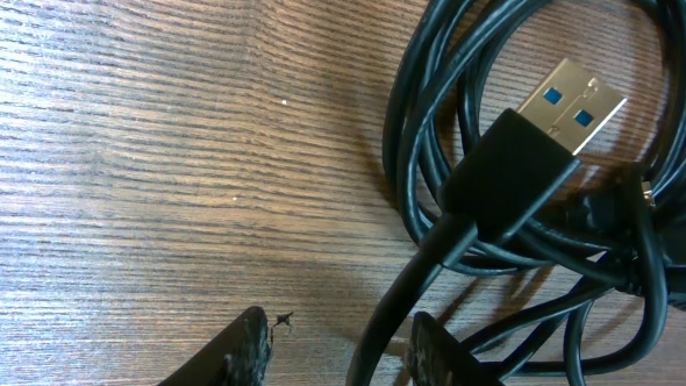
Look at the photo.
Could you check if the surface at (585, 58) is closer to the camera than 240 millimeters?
yes
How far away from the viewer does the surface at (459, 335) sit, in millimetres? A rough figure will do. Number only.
155
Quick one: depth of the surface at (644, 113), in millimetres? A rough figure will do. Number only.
150
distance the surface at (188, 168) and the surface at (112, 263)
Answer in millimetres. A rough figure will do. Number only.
37
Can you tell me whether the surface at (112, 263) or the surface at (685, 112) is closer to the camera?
surface at (112, 263)
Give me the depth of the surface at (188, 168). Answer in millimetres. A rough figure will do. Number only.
111
